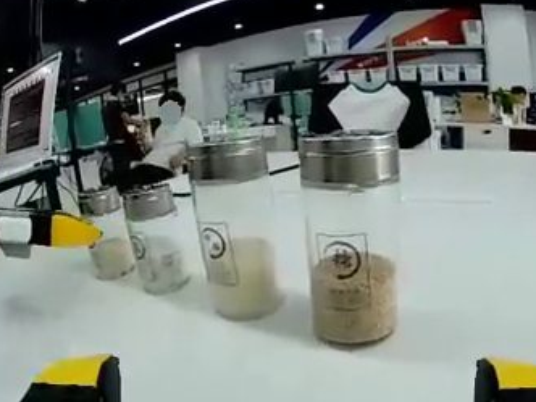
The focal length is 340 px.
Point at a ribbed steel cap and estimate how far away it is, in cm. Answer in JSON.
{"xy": [359, 157], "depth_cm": 15.7}
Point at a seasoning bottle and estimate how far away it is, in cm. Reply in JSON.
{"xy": [150, 213], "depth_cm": 25.3}
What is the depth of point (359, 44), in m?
4.917
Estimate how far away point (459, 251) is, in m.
0.297
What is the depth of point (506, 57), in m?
3.901
